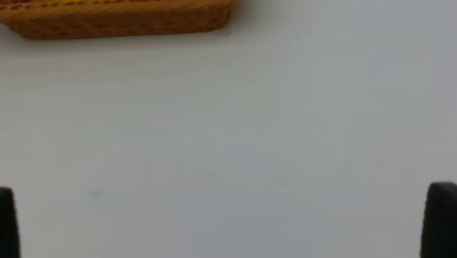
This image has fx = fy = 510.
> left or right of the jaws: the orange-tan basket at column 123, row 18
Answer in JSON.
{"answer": "left"}
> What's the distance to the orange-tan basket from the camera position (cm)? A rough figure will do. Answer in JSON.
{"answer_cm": 53}
